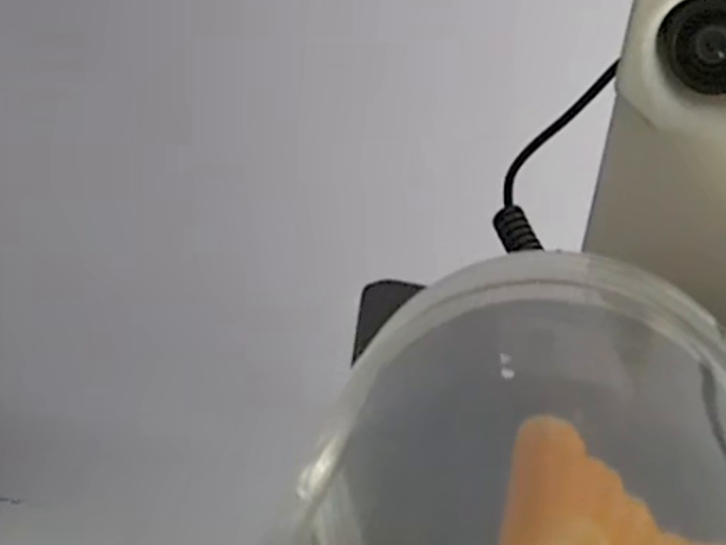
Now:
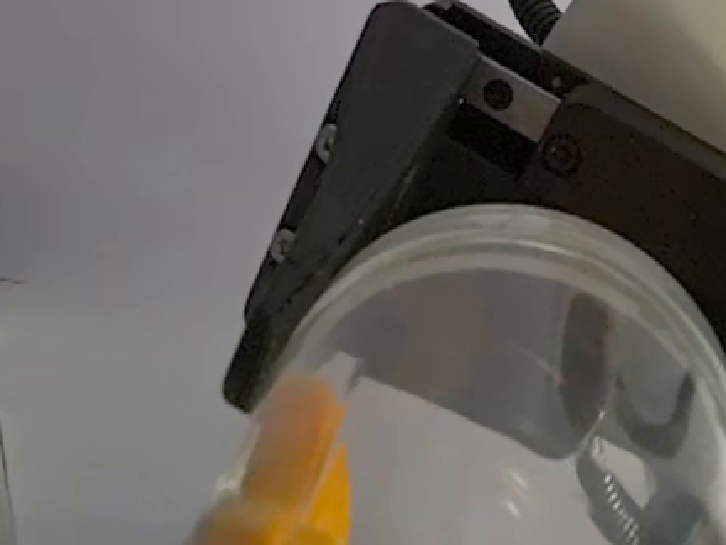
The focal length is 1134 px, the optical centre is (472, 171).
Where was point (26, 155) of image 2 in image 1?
[29, 371]
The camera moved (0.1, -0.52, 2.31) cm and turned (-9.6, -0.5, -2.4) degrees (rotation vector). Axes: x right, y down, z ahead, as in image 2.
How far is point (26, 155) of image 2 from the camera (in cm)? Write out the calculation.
Same point in image 1: (29, 371)
Lens distortion: small, but non-square pixels can throw off triangulation
Estimated depth: about 69.9 cm
